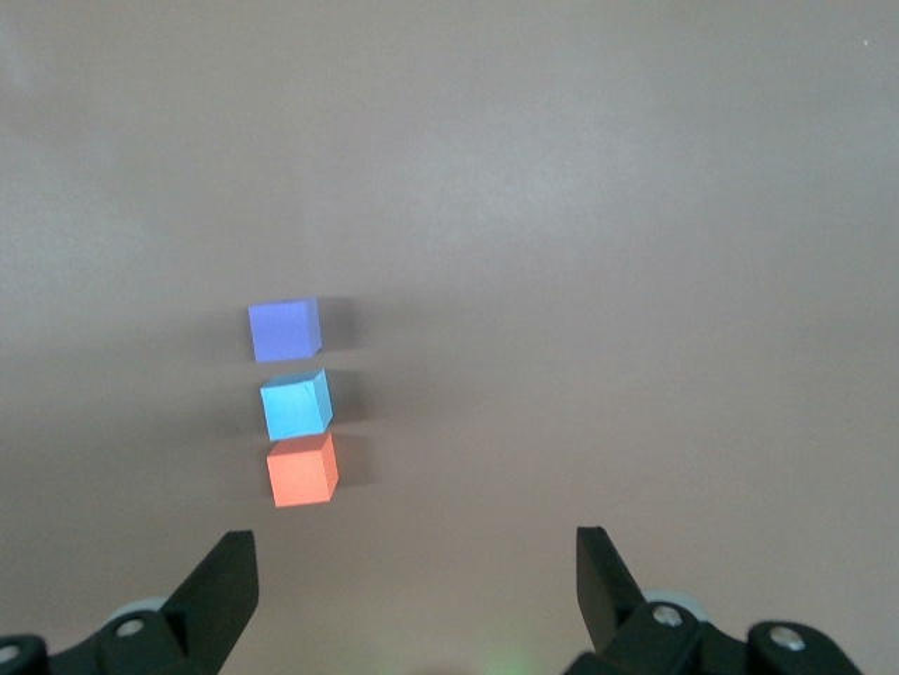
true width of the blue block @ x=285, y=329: 2.7 in
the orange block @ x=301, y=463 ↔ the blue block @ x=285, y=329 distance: 6.0 in
